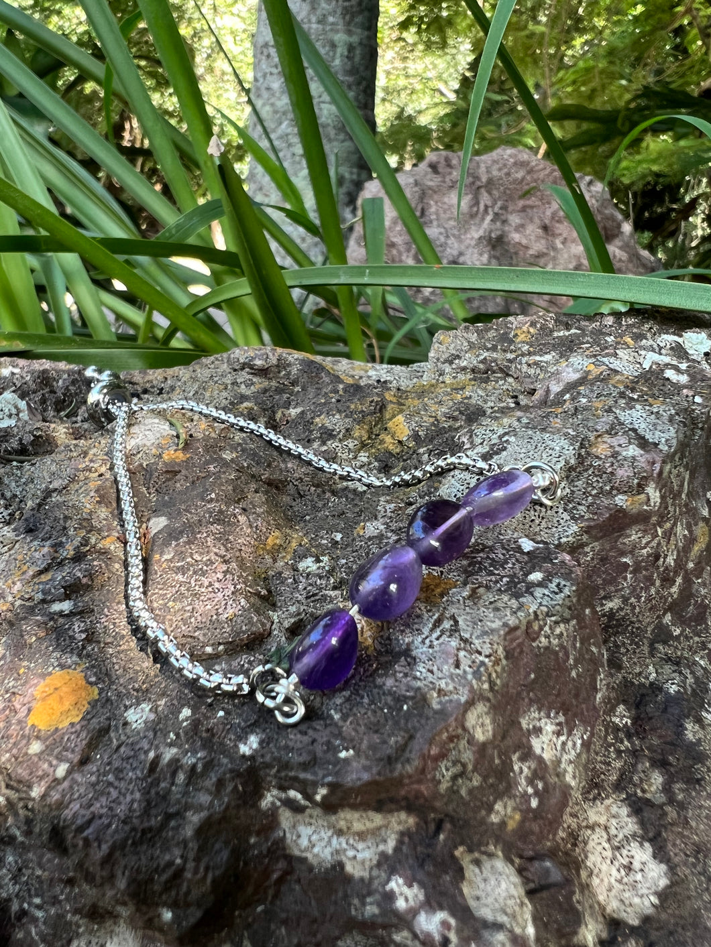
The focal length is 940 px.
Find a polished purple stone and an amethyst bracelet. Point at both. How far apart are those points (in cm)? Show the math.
Polished purple stone: pixel (326, 651), depth ≈ 12.9 cm
Amethyst bracelet: pixel (368, 580), depth ≈ 13.6 cm
Difference across the image ≈ 1.1 cm
Depth difference = 13.6 - 12.9 = 0.7 cm
Straight-line distance = √(difference across the image² + depth difference²) = √(1.1² + 0.7²) = 1.3 cm
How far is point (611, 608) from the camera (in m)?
0.15
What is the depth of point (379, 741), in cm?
12.4
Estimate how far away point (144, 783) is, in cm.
12.4
